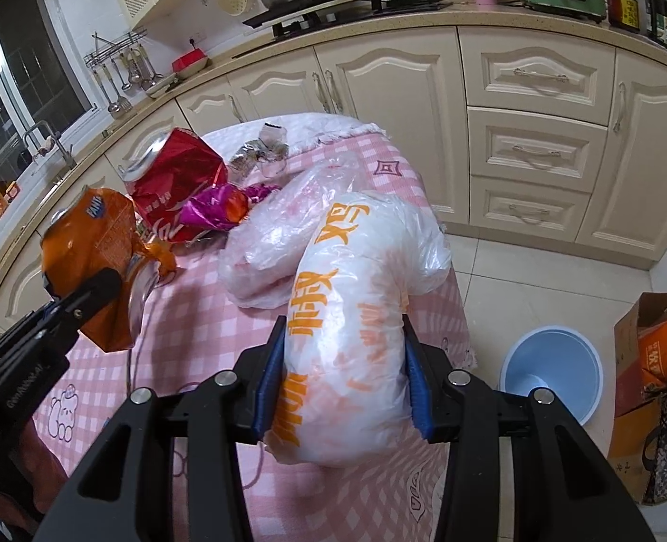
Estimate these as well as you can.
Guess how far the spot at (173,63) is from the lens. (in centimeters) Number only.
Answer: 130.9
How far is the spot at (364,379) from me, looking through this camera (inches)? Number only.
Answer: 3.3
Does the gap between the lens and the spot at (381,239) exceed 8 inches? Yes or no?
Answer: no
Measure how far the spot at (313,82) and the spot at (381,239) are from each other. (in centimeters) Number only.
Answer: 86.4
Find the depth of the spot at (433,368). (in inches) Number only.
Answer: 3.4
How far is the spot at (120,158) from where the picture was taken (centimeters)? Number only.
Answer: 93.4
